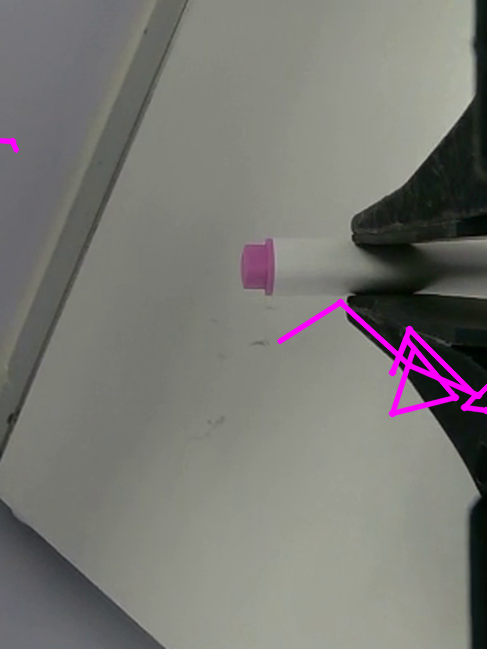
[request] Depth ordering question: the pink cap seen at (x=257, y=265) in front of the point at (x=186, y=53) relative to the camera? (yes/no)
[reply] Yes.
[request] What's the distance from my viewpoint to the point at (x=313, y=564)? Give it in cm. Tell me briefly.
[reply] That's 34.5cm.
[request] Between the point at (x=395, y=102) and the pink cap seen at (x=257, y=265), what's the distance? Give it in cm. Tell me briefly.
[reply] They're about 21.8cm apart.
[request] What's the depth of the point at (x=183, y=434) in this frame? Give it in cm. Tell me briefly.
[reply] Roughly 38.3cm from the viewpoint.
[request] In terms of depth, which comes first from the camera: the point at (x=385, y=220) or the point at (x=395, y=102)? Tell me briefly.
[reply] That's the point at (x=385, y=220).
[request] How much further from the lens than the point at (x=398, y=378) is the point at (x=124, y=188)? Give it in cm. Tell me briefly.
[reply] The point at (x=124, y=188) is farther by 8.2cm.
